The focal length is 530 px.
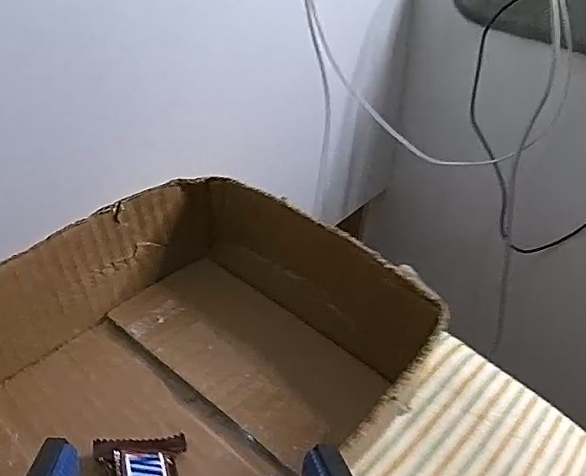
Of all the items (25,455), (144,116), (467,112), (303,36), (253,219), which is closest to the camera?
(25,455)

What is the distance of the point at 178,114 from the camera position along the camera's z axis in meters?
0.344

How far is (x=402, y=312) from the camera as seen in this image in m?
0.244

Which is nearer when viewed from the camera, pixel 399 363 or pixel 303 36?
pixel 399 363

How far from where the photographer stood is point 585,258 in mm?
525

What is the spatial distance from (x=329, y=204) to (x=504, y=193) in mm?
199

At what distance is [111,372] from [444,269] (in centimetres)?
49.7

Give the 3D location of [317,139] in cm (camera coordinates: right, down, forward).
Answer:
(2.5, -9.3, 49.6)

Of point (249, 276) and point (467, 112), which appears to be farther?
point (467, 112)

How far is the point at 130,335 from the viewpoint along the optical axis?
10.58 inches

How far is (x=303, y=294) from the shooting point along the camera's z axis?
0.290m

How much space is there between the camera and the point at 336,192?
572 mm

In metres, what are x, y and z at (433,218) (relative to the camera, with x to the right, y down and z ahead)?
(0.175, -0.027, 0.639)

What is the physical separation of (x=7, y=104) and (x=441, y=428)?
27.6 centimetres

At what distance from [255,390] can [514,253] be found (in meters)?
0.438

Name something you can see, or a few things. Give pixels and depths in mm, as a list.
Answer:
- striped cloth (525, 465): 231 mm

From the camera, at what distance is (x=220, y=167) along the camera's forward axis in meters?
0.403

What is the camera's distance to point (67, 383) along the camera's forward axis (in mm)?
241
